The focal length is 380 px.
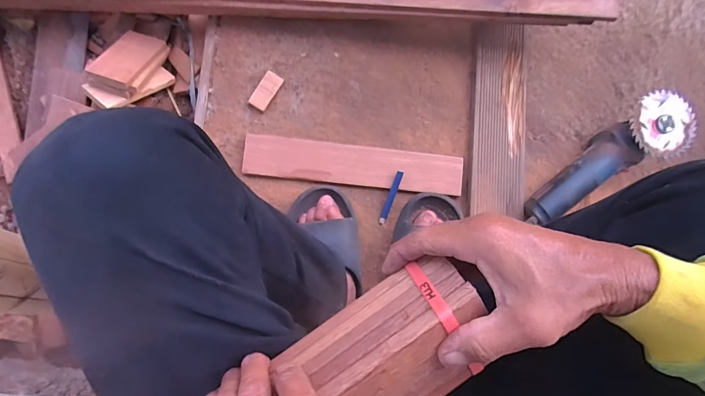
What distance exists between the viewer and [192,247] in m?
0.217

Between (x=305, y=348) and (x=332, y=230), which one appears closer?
(x=305, y=348)

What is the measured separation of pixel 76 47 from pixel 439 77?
63.2 cm

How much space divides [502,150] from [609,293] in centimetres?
46.3

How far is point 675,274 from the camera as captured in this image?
19.8 centimetres

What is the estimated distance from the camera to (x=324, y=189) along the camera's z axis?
1.905 feet

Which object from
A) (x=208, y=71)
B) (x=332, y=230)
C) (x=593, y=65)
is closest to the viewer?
(x=332, y=230)

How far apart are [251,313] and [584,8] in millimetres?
635

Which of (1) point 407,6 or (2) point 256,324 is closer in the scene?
(2) point 256,324

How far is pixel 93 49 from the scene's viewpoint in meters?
0.671

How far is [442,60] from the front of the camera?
66.6 cm

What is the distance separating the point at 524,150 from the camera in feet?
2.076

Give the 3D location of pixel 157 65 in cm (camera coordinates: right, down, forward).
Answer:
(-32.9, -22.4, 63.7)

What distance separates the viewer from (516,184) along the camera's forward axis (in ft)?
2.042

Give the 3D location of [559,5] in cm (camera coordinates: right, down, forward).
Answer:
(31.0, -28.8, 56.2)

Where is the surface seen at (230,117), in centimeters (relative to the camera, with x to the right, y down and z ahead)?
(-20.0, -13.2, 61.6)

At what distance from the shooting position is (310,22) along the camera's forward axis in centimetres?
64.9

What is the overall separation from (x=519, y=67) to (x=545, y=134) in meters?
0.126

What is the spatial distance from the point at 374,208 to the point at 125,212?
0.454 meters

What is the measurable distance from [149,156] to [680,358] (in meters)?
0.304

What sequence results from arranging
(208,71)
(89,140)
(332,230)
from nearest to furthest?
(89,140) < (332,230) < (208,71)

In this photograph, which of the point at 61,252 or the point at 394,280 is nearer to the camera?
the point at 61,252

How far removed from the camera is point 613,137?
59.9 centimetres
